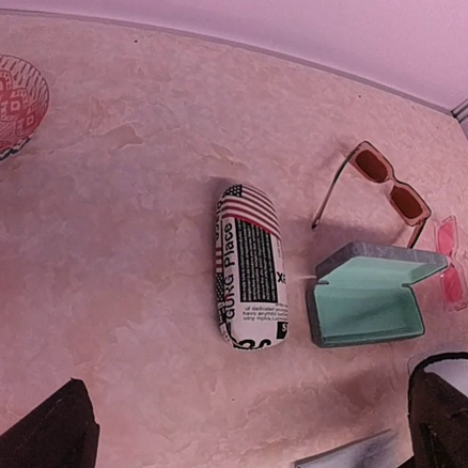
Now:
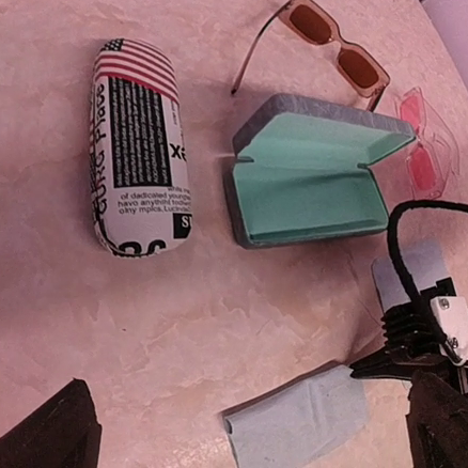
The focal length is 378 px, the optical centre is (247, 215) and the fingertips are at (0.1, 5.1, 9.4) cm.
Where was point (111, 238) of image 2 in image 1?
[234, 336]
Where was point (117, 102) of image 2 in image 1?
[241, 239]
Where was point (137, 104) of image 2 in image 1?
[255, 241]
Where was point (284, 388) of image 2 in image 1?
[340, 450]
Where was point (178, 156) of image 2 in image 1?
[282, 281]
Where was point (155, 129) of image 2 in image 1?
[267, 261]
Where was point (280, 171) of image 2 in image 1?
[346, 290]
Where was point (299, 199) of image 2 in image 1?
[358, 311]
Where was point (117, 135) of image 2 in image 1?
[242, 264]
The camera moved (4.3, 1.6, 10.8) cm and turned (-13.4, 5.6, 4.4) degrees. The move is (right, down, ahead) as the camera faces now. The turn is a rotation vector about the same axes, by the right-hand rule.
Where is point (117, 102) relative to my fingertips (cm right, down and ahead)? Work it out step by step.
Same point in image 1: (241, 239)
Lens distortion: too large to triangulate
Depth by eye ≈ 22.3 cm
Right of the camera ≈ -8.3 cm
Down from the camera ≈ -7.2 cm
From the fingertips = (right, down, depth) - fingertips = (-8.3, -7.2, 22.3) - (0.1, 5.1, 9.4) = (-8.4, -12.3, 12.9) cm
If I closed now, would that point be between the fingertips? no
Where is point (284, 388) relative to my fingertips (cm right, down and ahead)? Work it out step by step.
Same point in image 1: (340, 450)
Lens distortion: too large to triangulate
Depth by eye ≈ 26.6 cm
Right of the camera ≈ 2.8 cm
Down from the camera ≈ 13.2 cm
From the fingertips = (right, down, depth) - fingertips = (2.8, 13.2, 26.6) - (0.1, 5.1, 9.4) = (2.7, 8.1, 17.2) cm
If I closed now, would that point be between the fingertips? no
